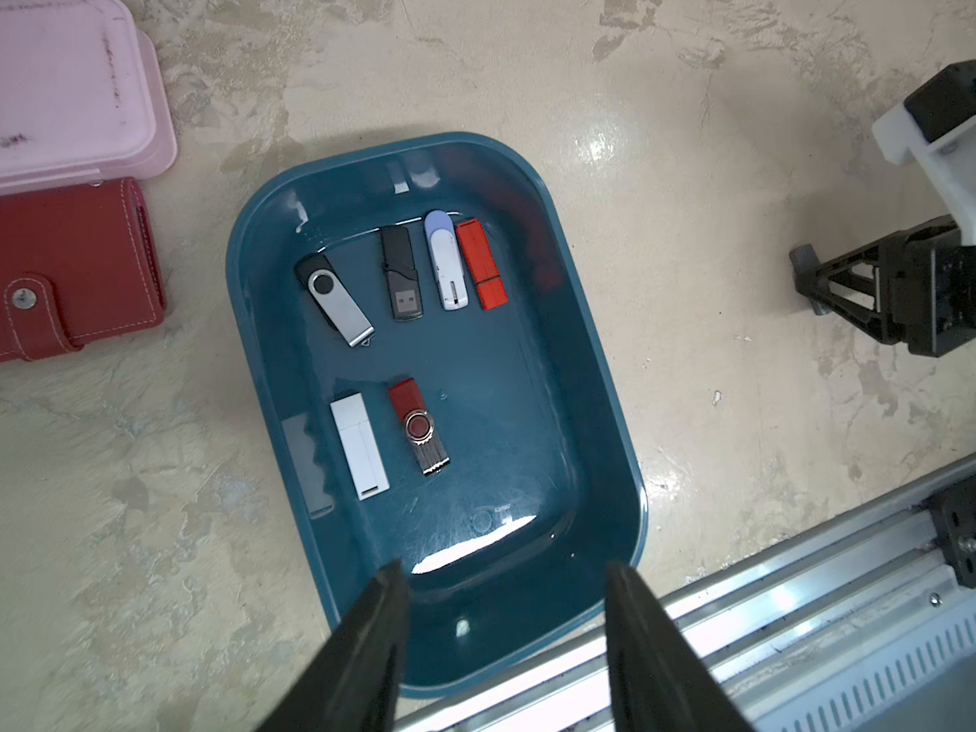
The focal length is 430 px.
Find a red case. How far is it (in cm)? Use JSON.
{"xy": [10, 281], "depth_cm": 21.4}
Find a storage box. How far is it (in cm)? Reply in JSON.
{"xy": [514, 380], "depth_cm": 28.3}
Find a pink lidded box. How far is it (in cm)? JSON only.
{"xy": [23, 86], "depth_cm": 21.5}
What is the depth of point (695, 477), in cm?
31.0
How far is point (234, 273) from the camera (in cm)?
19.4
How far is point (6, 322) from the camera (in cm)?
21.2
